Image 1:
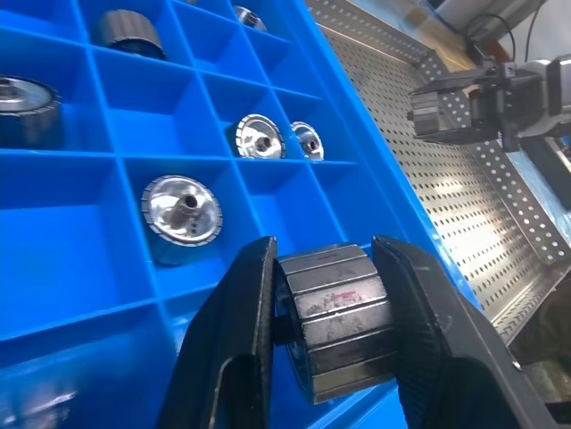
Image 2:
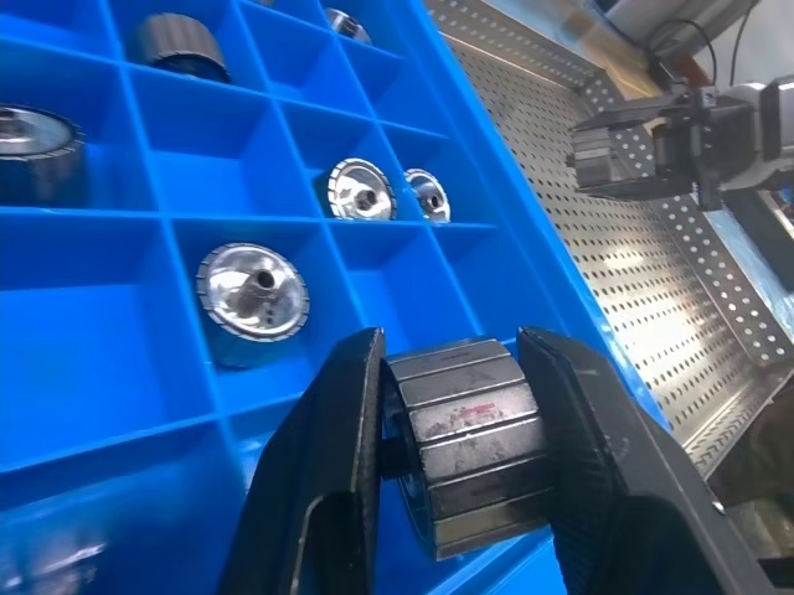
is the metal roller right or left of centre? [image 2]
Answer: left
